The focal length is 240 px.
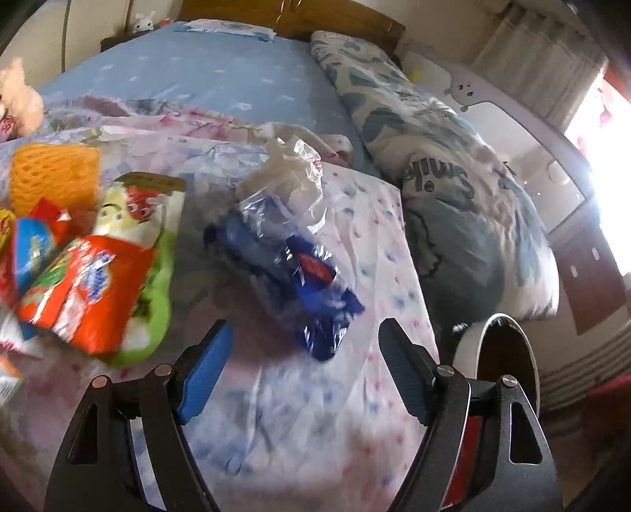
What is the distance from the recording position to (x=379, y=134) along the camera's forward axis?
454 millimetres

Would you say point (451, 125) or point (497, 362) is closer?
point (497, 362)

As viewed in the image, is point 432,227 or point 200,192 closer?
point 200,192

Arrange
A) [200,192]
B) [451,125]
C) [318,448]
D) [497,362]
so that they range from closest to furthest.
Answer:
[318,448] → [200,192] → [497,362] → [451,125]

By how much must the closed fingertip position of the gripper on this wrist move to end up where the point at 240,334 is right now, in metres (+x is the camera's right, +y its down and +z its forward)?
(-0.037, 0.010, 0.004)

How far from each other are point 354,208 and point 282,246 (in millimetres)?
133

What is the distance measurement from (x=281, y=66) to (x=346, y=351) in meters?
1.017

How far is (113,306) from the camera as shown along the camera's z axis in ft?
0.268

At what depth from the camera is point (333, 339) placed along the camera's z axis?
0.396 feet

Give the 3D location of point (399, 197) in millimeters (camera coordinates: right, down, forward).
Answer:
(125, -80, 296)

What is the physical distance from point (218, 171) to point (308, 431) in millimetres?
212

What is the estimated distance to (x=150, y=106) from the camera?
0.320m

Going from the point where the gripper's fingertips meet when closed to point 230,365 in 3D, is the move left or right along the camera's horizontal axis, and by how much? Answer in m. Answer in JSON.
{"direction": "left", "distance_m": 0.041}

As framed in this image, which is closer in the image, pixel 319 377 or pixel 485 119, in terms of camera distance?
pixel 319 377

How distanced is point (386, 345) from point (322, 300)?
38 millimetres

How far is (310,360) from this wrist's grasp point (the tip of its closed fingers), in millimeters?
29

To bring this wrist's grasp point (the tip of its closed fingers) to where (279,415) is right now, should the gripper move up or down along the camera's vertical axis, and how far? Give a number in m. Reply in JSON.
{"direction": "down", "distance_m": 0.053}

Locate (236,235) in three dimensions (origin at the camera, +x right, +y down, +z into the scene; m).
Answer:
(-0.035, -0.012, 0.123)

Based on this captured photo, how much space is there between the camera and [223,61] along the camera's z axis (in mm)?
616

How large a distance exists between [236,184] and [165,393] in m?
0.176

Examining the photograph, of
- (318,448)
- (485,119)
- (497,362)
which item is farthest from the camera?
(485,119)

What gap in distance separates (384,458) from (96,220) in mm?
227

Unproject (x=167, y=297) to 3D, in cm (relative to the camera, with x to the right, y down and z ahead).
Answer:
(-6.8, 1.9, 10.6)

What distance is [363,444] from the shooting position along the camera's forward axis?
0.117 m

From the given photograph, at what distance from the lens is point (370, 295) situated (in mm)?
183

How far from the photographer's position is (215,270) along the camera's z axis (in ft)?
0.494

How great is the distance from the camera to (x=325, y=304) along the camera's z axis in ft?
0.386
